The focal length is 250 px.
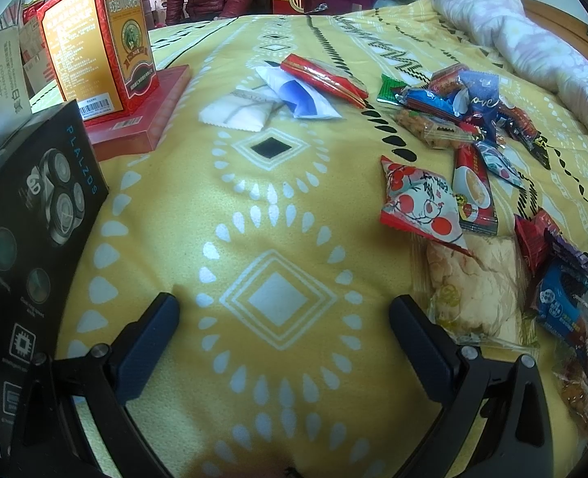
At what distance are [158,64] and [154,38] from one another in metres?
0.50

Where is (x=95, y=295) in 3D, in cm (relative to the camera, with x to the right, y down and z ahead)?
(-9.0, 2.7, 8.6)

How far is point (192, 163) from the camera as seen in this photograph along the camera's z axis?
0.14m

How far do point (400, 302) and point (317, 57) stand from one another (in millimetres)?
346

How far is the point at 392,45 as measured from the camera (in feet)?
1.33

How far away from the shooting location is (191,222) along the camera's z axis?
11.2cm

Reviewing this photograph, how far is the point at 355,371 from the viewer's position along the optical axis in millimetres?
77

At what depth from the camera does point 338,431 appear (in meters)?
0.07

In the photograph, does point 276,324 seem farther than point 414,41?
No

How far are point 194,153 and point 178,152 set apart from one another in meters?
0.01

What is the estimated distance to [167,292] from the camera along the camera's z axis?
0.299 ft

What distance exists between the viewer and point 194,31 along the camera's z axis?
0.49 metres

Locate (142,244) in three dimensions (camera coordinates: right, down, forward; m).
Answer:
(-0.072, 0.003, 0.104)

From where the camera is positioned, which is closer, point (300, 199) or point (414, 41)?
point (300, 199)

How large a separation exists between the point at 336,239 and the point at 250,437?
0.286 ft

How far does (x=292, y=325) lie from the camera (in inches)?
3.44

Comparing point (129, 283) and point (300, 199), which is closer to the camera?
point (129, 283)
